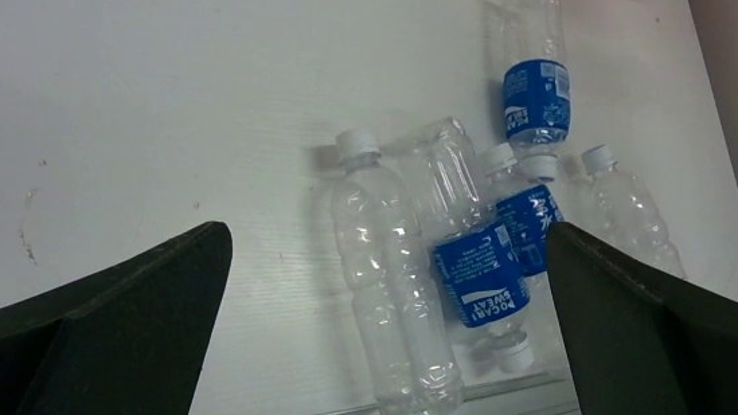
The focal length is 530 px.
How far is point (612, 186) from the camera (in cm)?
54.1
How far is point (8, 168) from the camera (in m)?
0.302
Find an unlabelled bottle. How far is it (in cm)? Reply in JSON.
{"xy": [378, 234], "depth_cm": 39.4}
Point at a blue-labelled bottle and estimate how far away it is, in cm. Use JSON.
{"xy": [535, 81], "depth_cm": 49.1}
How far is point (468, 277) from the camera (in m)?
0.398
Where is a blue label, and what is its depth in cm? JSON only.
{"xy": [479, 267], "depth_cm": 39.6}
